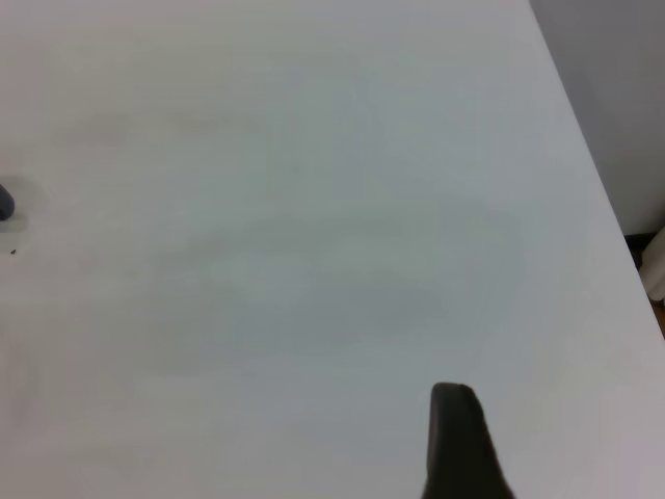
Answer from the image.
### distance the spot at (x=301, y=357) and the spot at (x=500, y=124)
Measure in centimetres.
29.5 cm

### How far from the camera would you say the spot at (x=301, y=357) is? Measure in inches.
19.4 in

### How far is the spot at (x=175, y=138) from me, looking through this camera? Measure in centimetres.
58.8 cm

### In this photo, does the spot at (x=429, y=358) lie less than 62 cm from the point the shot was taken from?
yes

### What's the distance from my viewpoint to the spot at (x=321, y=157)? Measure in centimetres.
58.1 cm

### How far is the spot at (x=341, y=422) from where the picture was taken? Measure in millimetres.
468 mm

